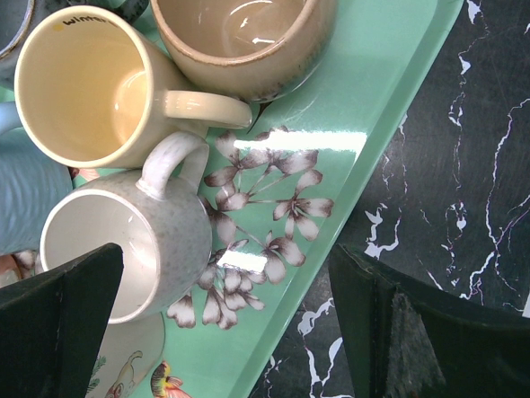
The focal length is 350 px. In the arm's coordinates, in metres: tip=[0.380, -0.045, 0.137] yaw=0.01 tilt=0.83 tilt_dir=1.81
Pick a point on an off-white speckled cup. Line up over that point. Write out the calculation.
Off-white speckled cup: pixel (146, 211)
Where the gripper would land: (266, 220)
Offset right in the image ≈ -0.053 m
Offset up in the image ≈ 0.013 m
Image right, in the arm's axes = (cos(yaw), sin(yaw)) = (cos(0.01), sin(0.01)) = (1.000, 0.010)
Image up, in the arm's axes = (-sin(yaw), cos(yaw)) = (-0.010, 1.000)
Move = offset right × image right + offset up × image up = -0.053 × (1.000, 0.010) + 0.013 × (-0.010, 1.000) = (-0.053, 0.012) m
New position = tip + move = (0.380, -0.045) + (-0.053, 0.012) = (0.327, -0.033) m
Length of the move = √((-0.053)² + 0.012²) = 0.054 m
Already lined up (within 0.02 m)? 0.054 ≥ 0.02, so no
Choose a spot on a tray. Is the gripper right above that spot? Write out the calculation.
Tray: pixel (322, 137)
Where the gripper would land: (266, 220)
Offset right in the image ≈ 0.039 m
Offset up in the image ≈ 0.061 m
Image right, in the arm's axes = (cos(yaw), sin(yaw)) = (cos(0.01), sin(0.01)) = (1.000, 0.010)
Image up, in the arm's axes = (-sin(yaw), cos(yaw)) = (-0.010, 1.000)
Move = offset right × image right + offset up × image up = 0.039 × (1.000, 0.010) + 0.061 × (-0.010, 1.000) = (0.038, 0.061) m
New position = tip + move = (0.380, -0.045) + (0.038, 0.061) = (0.418, 0.016) m
Length of the move = √(0.038² + 0.061²) = 0.072 m
Lined up (within 0.02 m)? 0.072 ≥ 0.02, so no
